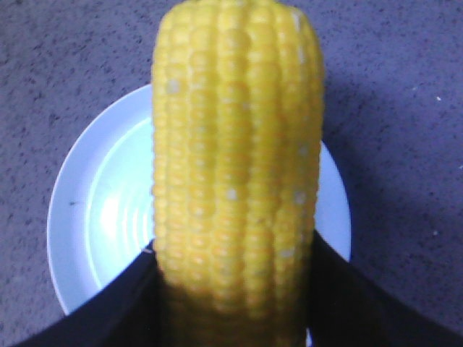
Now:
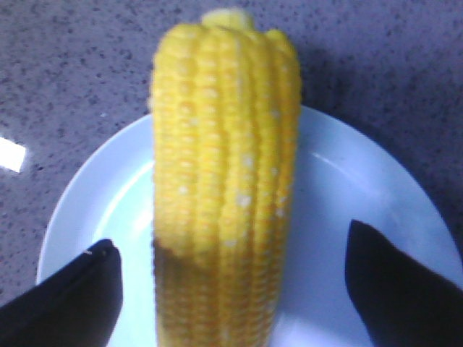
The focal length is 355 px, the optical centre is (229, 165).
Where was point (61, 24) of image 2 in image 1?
[91, 10]
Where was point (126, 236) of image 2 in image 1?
[126, 167]
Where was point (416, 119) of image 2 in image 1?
[329, 105]
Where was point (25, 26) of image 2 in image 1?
[61, 8]
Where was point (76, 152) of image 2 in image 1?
[92, 105]
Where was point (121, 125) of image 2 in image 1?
[129, 89]
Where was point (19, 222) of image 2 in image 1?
[40, 153]
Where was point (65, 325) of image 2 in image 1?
on the gripper
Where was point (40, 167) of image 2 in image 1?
[62, 114]
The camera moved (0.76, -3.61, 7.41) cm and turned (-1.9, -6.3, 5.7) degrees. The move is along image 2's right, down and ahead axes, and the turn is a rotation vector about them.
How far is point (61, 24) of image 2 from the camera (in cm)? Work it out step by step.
Same point in image 1: (91, 10)
Lens distortion: small
Corrected for the turn = (91, 10) rotated by (1.9, 6.3, -5.7) degrees = (118, 14)
Disparity in x = 118 - 61 = 57 px
Pixels from centre = 118 - 229 = -111 px
Depth = (focal length * move right - pixels from centre * move ahead) / disparity = (355 * 0.76 - (-111) * 7.41) / 57 = (269.8 - (-822.51)) / 57 = 1092.31 / 57 = 19.2 cm
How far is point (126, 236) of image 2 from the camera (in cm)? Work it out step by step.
Same point in image 1: (126, 167)
Lens distortion: small
Corrected for the turn = (126, 167) rotated by (1.9, 6.3, -5.7) degrees = (167, 163)
Disparity in y = 163 - 236 = -73 px
Pixels from centre = 163 - 165 = -2 px
Depth = (focal length * move down - pixels from centre * move ahead) / disparity = (355 * (-3.61) - (-2) * 7.41) / (-73) = (-1281.55 - (-14.82)) / (-73) = -1266.73 / (-73) = 17.4 cm
